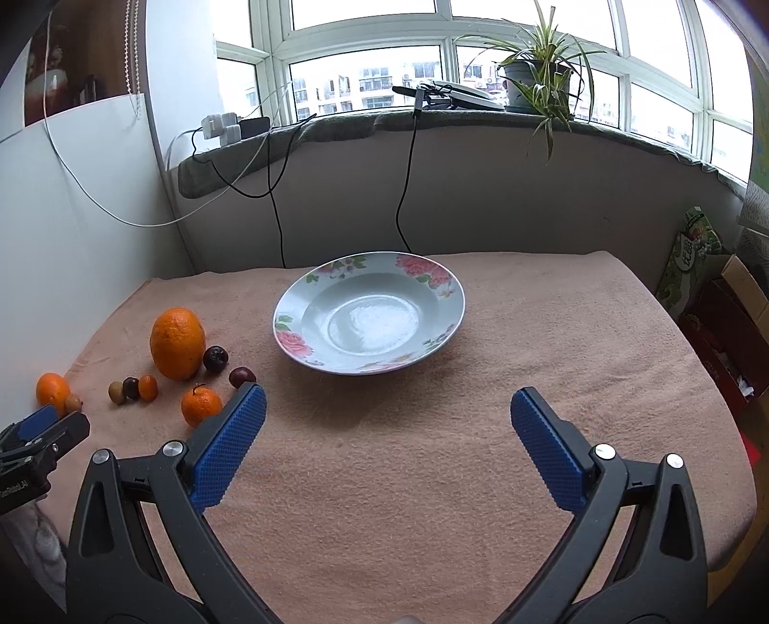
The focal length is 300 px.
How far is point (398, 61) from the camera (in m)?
0.902
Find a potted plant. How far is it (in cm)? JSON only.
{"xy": [541, 79], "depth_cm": 30.1}
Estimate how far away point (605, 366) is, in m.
0.206
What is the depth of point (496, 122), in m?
0.391
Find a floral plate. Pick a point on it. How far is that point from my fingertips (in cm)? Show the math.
Where the fingertips would meet: pixel (389, 384), depth ≈ 12.9 cm
Floral plate: pixel (308, 303), depth ≈ 29.9 cm
Ahead = object depth − fingertip depth = 29.9 − 12.9 = 17.0 cm
Right of the fingertips ≈ -8.2 cm
Down from the fingertips ≈ -3.6 cm
Straight-line distance = √(ahead² + right² + down²) = √(17.0² + (-8.2)² + (-3.6)²) = 19.2 cm
